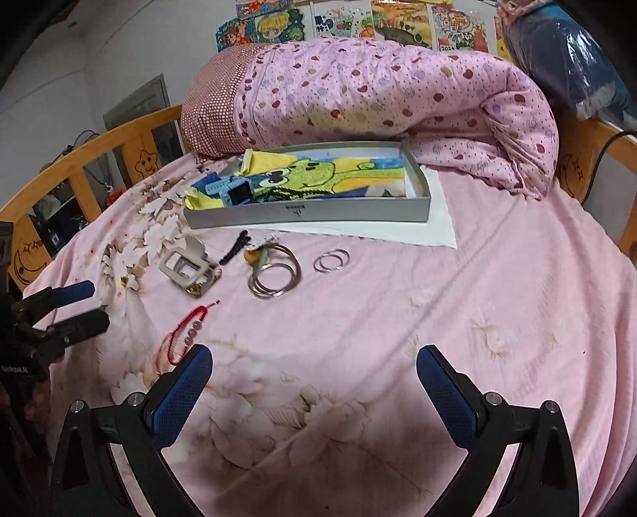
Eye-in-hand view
- true distance the point at (260, 133) to the point at (422, 143): 36 cm
- the point at (422, 143) range from camera: 41 cm
- the point at (436, 101) vs the point at (258, 84) nearer camera: the point at (436, 101)
